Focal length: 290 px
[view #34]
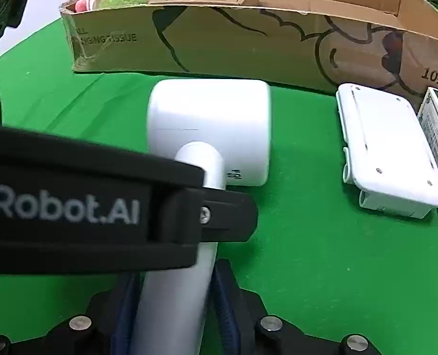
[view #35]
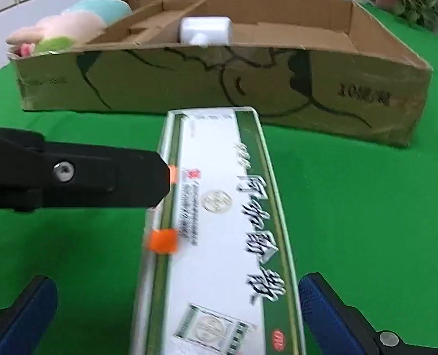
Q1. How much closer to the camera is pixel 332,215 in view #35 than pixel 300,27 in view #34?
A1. 2.9 centimetres.

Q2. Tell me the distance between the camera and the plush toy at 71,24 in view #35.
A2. 24.2 centimetres.

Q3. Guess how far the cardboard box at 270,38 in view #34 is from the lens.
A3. 21.1 centimetres.

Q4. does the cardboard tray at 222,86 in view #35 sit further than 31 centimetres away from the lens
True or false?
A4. False.

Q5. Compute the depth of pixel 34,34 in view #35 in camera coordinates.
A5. 22.7 centimetres.

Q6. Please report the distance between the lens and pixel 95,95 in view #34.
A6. 24.8 centimetres.

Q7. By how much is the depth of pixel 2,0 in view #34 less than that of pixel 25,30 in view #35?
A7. 14.5 centimetres.

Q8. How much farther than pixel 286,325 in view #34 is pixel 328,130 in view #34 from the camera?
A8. 12.8 centimetres.

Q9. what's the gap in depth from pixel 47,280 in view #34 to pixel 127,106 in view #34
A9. 10.0 centimetres.

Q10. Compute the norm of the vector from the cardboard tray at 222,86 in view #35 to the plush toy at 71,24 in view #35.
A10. 17.5 centimetres.

